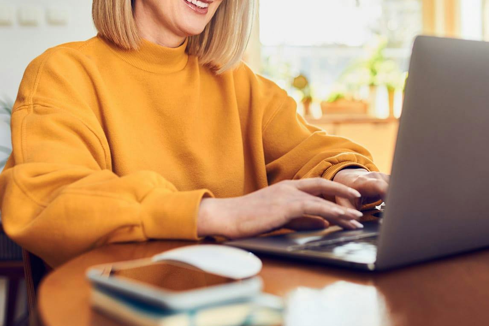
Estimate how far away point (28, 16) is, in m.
2.93
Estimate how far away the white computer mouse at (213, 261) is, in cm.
56.5
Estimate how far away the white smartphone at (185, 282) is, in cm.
57.4
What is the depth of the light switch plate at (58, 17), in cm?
294.9
